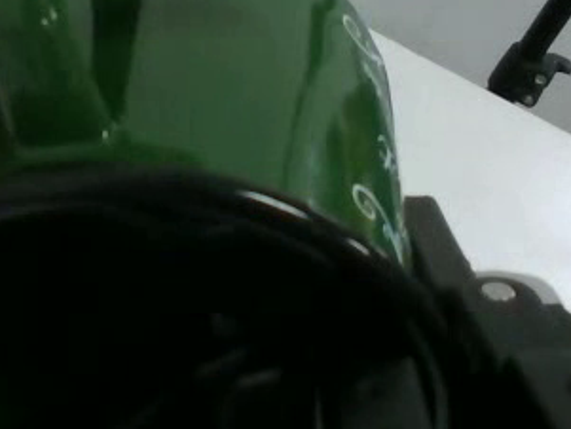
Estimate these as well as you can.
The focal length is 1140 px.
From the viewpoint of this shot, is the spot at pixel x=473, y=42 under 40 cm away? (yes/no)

no

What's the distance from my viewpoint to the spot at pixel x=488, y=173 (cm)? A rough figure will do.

52 cm

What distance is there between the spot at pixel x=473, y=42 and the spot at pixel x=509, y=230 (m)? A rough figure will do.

0.65 m

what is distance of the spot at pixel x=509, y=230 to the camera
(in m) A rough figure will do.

0.50 m

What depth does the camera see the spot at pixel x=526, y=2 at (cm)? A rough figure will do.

107 cm

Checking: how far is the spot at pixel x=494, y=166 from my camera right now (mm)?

524 mm

